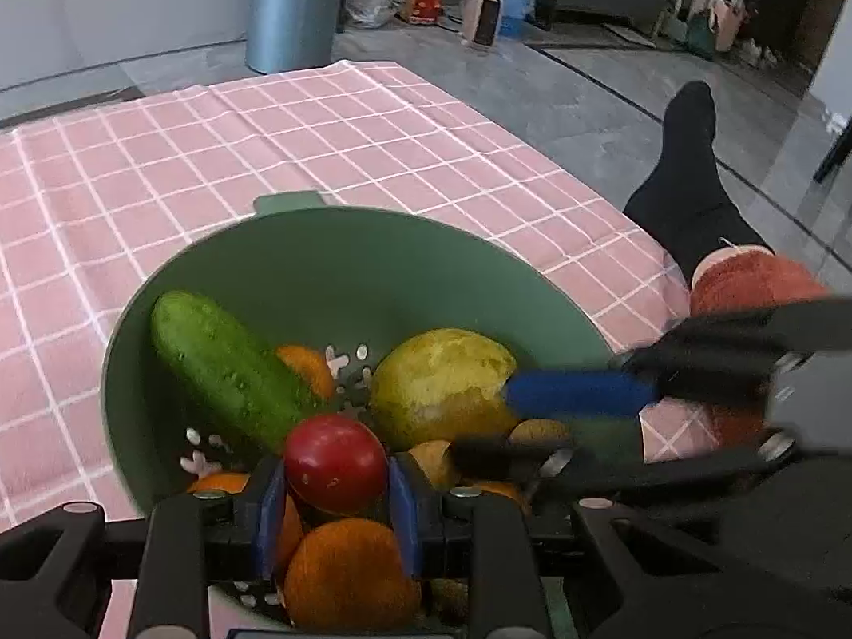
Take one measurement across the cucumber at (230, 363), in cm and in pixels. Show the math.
Physical size ≈ 3.0 cm
Opposite edges: (198, 396), (256, 337)
Size in pixels = √((256 - 198)² + (396 - 337)²) = 83 px
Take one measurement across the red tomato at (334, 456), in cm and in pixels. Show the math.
Physical size ≈ 2.6 cm
Opposite edges: (331, 414), (339, 517)
Size in pixels = √((339 - 331)² + (517 - 414)²) = 103 px
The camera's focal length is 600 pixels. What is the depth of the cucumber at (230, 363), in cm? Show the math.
Distance = focal length · physical size / size in pixels = 600 · 3.0 / 83 = 21.7 cm
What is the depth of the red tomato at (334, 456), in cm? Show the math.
Distance = focal length · physical size / size in pixels = 600 · 2.6 / 103 = 15.1 cm
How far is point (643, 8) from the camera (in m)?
2.600
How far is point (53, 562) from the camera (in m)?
0.073
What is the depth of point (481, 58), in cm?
186.7
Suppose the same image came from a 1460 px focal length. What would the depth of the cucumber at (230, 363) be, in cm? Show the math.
Distance = focal length · physical size / size in pixels = 1460 · 3.0 / 83 = 52.8 cm
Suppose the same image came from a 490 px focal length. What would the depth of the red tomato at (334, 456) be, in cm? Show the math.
Distance = focal length · physical size / size in pixels = 490 · 2.6 / 103 = 12.4 cm
